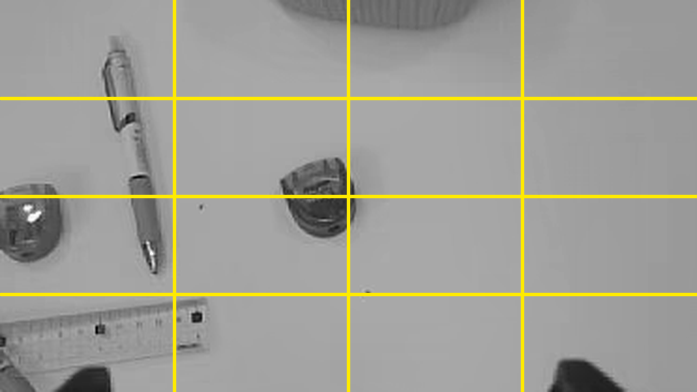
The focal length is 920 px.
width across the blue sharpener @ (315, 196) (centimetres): 3.7
